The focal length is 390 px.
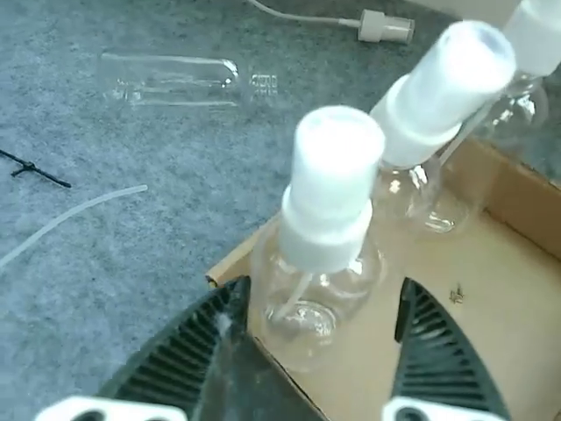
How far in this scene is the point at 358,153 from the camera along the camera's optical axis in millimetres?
78

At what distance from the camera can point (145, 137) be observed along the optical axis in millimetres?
262

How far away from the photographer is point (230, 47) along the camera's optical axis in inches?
12.29

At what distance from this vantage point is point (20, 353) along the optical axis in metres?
0.190

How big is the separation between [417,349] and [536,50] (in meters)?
0.110

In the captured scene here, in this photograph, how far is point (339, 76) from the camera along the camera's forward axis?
296mm

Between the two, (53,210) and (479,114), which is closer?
(479,114)

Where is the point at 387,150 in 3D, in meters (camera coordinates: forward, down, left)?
(0.118, -0.018, -0.029)

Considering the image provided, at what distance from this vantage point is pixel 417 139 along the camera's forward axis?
0.355ft

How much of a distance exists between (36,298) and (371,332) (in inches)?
6.75

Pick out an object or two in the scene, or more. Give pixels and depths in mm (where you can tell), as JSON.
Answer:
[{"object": "clear capped bottle", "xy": [320, 258]}, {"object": "cardboard box", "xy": [526, 202], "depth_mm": 211}]

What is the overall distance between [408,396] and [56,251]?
207 mm

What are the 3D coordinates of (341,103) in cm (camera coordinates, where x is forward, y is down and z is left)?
(28.2, -7.7, -3.6)

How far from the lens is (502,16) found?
318 mm

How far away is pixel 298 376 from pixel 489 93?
5.76 inches

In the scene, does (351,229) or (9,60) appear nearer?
(351,229)

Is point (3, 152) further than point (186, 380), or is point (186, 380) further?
point (3, 152)

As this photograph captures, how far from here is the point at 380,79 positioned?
29.6 centimetres
